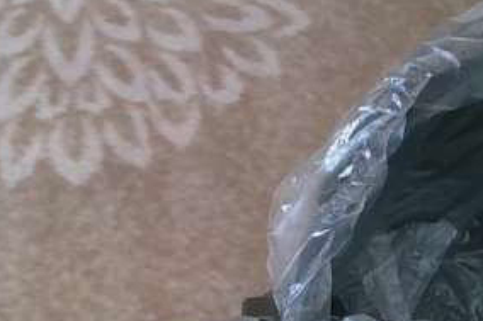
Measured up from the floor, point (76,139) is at 0 cm.
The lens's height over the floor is 48 cm.
